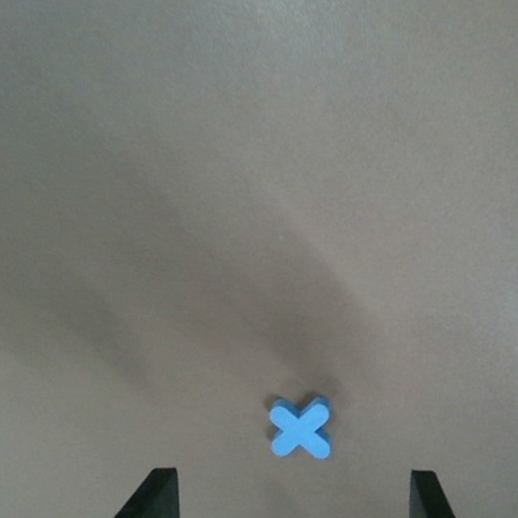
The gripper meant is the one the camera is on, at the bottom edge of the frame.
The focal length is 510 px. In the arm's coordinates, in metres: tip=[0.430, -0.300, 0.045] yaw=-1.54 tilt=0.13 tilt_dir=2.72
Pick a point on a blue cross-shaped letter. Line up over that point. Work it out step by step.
Blue cross-shaped letter: pixel (299, 425)
Where the gripper would land: (305, 445)
Offset right in the picture ~ -0.003 m
Offset up in the picture ~ 0.009 m
Picture right, in the arm's axes = (cos(yaw), sin(yaw)) = (cos(-1.54), sin(-1.54)) = (0.031, -1.000)
Picture up, in the arm's axes = (-sin(yaw), cos(yaw)) = (1.000, 0.031)
Move = offset right * picture right + offset up * picture up = -0.003 * (0.031, -1.000) + 0.009 * (1.000, 0.031) = (0.009, 0.003) m
Goal = tip + move = (0.430, -0.300) + (0.009, 0.003) = (0.439, -0.297) m
Length of the move = sqrt(0.009**2 + 0.003**2) = 0.009 m
Already lined up (within 0.02 m)? 0.009 < 0.02, so yes
